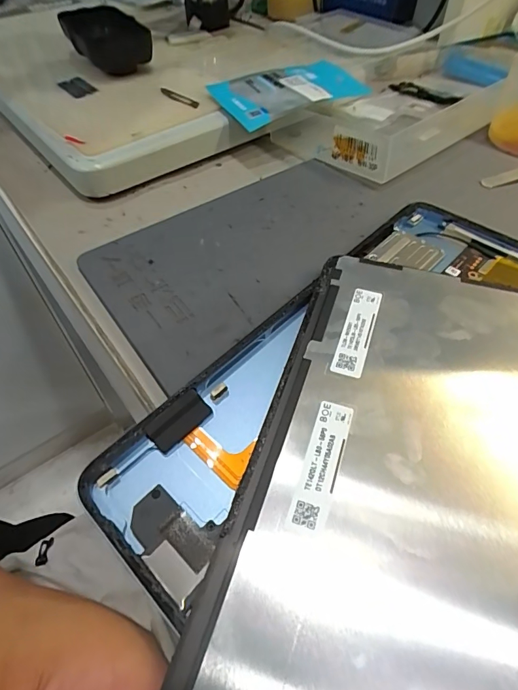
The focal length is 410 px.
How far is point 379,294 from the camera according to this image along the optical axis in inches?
7.20

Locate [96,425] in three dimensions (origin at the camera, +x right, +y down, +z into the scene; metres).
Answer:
(-0.411, 0.202, 1.046)

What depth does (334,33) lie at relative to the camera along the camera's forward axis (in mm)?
387

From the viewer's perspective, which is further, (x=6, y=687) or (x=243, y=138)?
(x=243, y=138)

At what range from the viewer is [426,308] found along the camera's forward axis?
0.573 feet

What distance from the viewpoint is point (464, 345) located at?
0.166 metres

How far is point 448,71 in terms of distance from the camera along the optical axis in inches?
15.16

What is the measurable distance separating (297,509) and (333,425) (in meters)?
0.033

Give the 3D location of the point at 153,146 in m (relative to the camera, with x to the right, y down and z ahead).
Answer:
(-0.068, -0.128, 0.266)

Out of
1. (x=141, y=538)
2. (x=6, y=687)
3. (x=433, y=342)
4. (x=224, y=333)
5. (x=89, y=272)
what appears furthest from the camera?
(x=89, y=272)

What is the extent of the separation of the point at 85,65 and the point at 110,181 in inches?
7.05

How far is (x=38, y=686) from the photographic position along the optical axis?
0.104 m

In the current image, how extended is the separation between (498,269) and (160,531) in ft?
0.625

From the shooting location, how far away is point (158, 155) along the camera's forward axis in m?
0.268

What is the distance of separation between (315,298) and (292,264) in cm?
4.6

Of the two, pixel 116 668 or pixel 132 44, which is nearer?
pixel 116 668

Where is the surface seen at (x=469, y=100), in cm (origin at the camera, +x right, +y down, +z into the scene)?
(14.0, -16.3, 27.6)

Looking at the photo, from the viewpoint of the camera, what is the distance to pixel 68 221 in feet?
0.844

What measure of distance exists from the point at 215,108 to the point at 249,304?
0.178 meters

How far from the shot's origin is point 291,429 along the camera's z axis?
0.478 ft

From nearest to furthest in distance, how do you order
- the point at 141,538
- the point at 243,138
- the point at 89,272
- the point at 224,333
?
the point at 141,538 → the point at 224,333 → the point at 89,272 → the point at 243,138

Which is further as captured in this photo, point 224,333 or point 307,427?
point 224,333

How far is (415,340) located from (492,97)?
0.735ft
